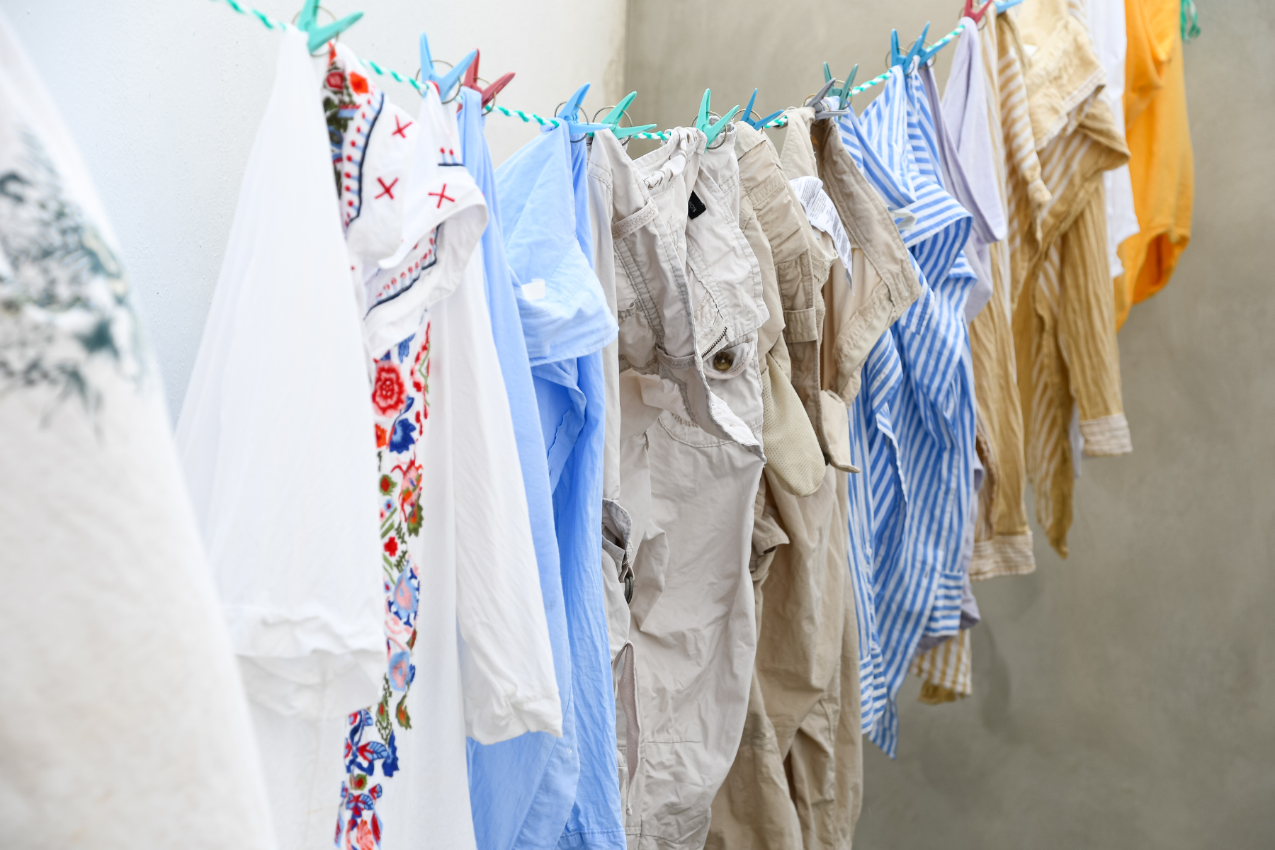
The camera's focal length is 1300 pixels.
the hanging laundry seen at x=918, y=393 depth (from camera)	1.44 m
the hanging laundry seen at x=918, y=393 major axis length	0.76 m
